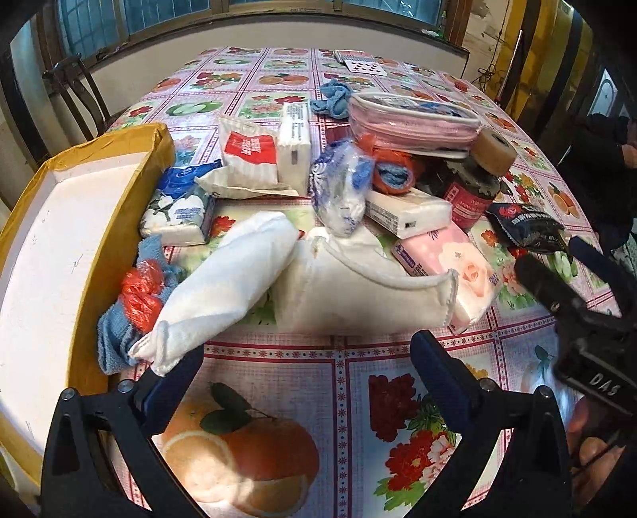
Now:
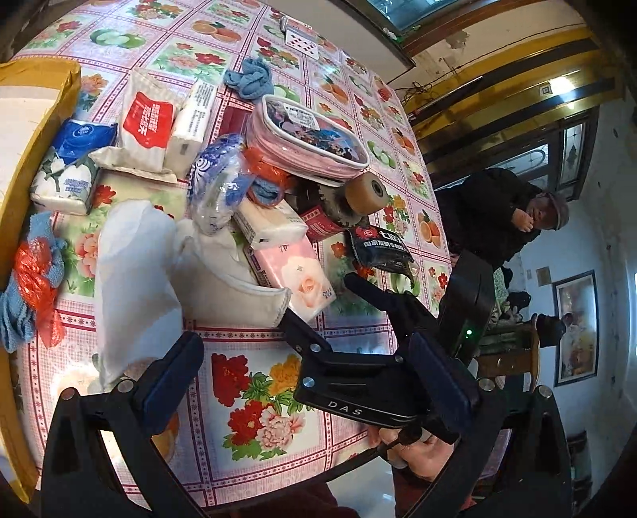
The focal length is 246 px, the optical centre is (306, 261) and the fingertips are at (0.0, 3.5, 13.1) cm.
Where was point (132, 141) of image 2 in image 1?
[237, 160]
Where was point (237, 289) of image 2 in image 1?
[392, 285]
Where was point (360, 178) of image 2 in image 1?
[480, 136]
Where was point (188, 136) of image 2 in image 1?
[294, 142]
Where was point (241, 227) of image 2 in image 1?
[381, 221]
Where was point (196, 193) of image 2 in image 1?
[321, 194]
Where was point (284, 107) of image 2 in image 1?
[376, 97]
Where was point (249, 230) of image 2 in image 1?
[389, 219]
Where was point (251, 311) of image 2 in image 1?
[414, 310]
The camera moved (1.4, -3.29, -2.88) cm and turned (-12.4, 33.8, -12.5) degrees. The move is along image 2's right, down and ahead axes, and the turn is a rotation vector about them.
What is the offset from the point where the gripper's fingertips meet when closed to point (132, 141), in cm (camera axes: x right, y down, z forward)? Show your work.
In image 1: (237, 160)
Lens distortion: too large to triangulate
Estimated depth ≈ 11.4 cm
Right of the camera ≈ -11.1 cm
Down from the camera ≈ -7.7 cm
Offset = (right, down, depth) - fingertips = (-11.1, -7.7, 11.4) - (0.0, 3.5, 13.1) = (-11.1, -11.2, -1.7) cm
Would closing now pinch that exact spot? no
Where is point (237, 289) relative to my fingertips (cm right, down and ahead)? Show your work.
In image 1: (392, 285)
Lens distortion: small
Without the rotation = (392, 285) rotated by (12.4, -33.8, 12.5) degrees = (242, 232)
Disparity in y = 232 - 289 = -57 px
Pixels from centre = 232 - 261 = -29 px
Depth = (focal length × move down - pixels from centre × move ahead) / disparity = (246 × (-3.29) - (-29) × (-2.88)) / (-57) = (-809.34 - 83.52) / (-57) = -892.86 / (-57) = 15.7 cm
Right of the camera = (x - centre x) × depth / focal length = (237 - 306) × 15.7 / 246 = -4.4 cm
Down from the camera = (y - centre y) × depth / focal length = (289 - 261) × 15.7 / 246 = 1.8 cm
Offset = (right, down, depth) - fingertips = (-4.4, 1.8, 15.7) - (0.0, 3.5, 13.1) = (-4.4, -1.7, 2.6) cm
Would closing now pinch that exact spot? no
